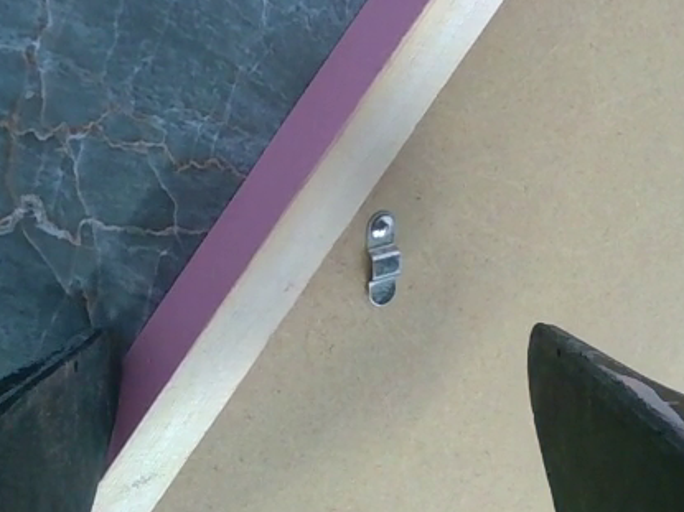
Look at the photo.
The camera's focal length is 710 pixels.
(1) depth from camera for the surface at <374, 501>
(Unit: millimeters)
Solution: 201 millimeters.
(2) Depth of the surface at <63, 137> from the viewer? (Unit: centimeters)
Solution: 13.0 centimeters.
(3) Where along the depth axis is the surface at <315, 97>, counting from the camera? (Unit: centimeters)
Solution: 15.0 centimeters.
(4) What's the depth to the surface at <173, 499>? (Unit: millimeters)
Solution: 162 millimeters.
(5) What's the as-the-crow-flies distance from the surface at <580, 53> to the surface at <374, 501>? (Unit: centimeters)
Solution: 13.2 centimeters.
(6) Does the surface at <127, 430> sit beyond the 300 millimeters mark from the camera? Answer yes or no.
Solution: No.
